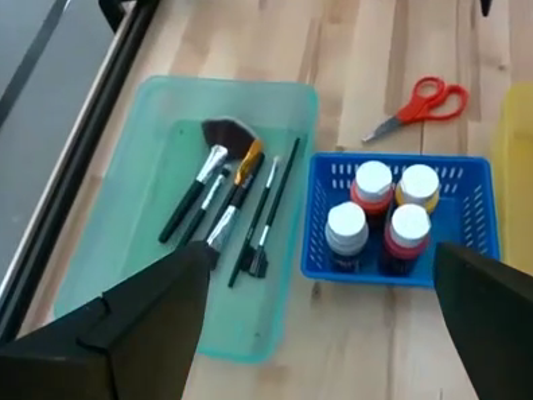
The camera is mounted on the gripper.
Along the camera's depth axis, the white cap at pixel column 409, row 218 relative to the red scissors is closer.
Direction to move the gripper sideways, toward the white cap at pixel column 409, row 218: right.
Relative to the green tray at pixel column 162, row 150, the white cap at pixel column 409, row 218 is on the right in the image.
The sideways direction that takes the gripper away from the red scissors is left.
